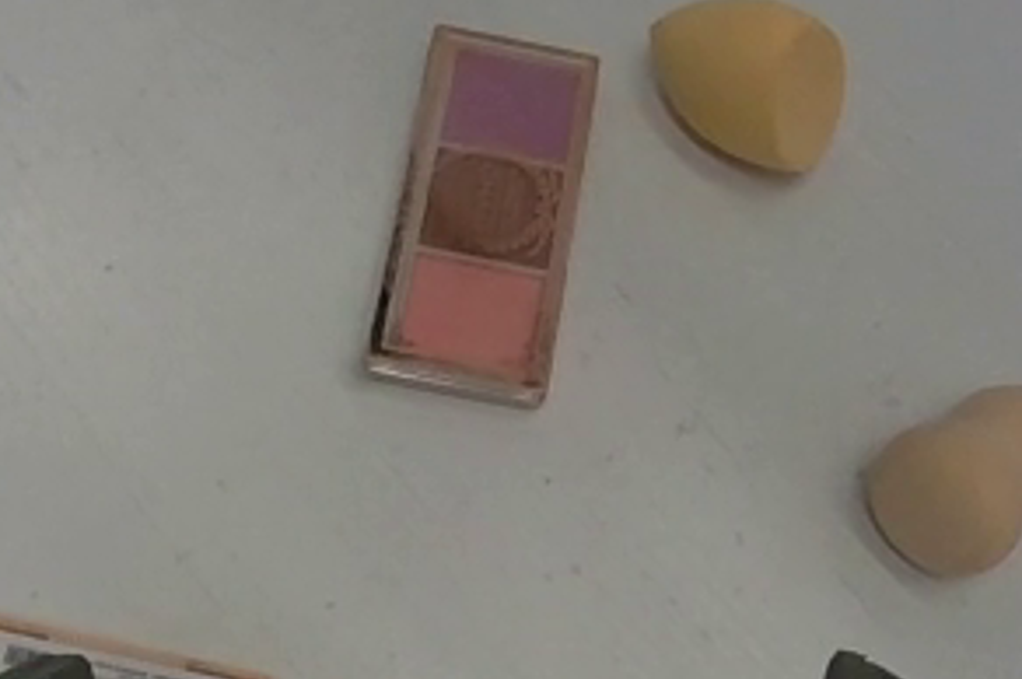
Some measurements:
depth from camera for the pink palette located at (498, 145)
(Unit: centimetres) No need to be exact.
37 cm

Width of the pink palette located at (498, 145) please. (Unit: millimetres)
45 mm

